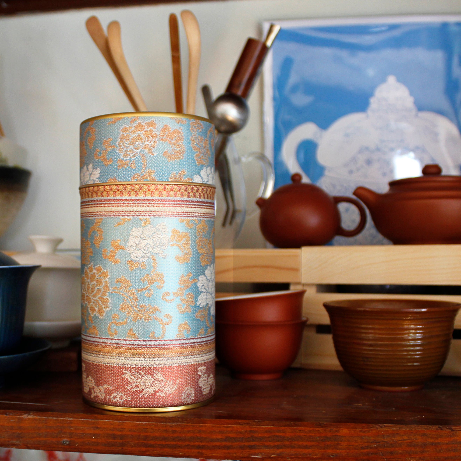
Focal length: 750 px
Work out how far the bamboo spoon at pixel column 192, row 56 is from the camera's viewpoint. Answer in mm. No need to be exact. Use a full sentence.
The estimated depth of the bamboo spoon at pixel column 192, row 56 from the camera is 661mm.
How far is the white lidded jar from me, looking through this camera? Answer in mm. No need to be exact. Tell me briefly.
The white lidded jar sits 600mm from the camera.
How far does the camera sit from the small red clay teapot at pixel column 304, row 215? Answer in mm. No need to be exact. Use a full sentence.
By my estimate, the small red clay teapot at pixel column 304, row 215 is 602mm from the camera.
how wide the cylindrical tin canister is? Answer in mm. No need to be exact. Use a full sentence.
A grasp on the cylindrical tin canister requires a jaw opening of about 83mm.
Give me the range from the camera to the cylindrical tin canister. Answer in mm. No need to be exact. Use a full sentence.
From the lens, the cylindrical tin canister is about 468mm away.
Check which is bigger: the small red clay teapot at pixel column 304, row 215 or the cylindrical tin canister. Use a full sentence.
Comparing the small red clay teapot at pixel column 304, row 215 and the cylindrical tin canister, the one that measures more along its longest axis is the cylindrical tin canister.
